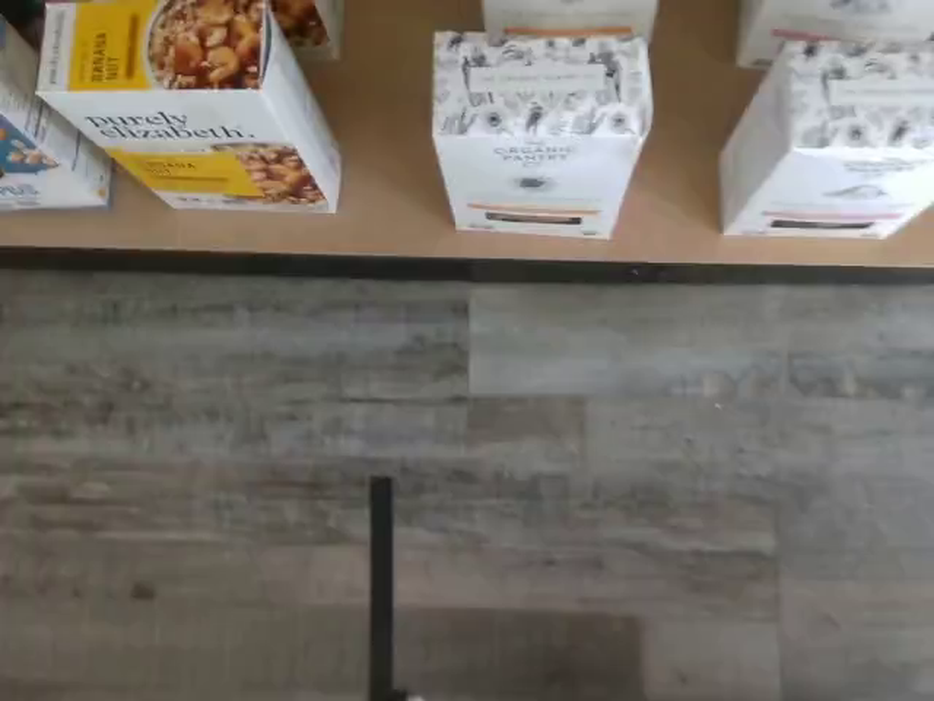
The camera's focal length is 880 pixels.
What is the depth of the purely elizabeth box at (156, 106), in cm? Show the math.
Actual size ≈ 16.4 cm
Endpoints: (51, 106), (317, 106)
Apparent size = 317 − 51 = 266 px
Distance from the camera = focal length × actual size ÷ apparent size = 880 × 16.4 ÷ 266 = 54.3 cm
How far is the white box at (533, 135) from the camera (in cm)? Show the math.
Actual size ≈ 12.0 cm
Endpoints: (434, 133), (644, 139)
Apparent size = √((644 − 434)² + (139 − 133)²) = 210 px
Distance from the camera = focal length × actual size ÷ apparent size = 880 × 12.0 ÷ 210 = 50.3 cm
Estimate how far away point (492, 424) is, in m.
0.731
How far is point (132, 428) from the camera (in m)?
0.747
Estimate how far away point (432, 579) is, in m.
0.714
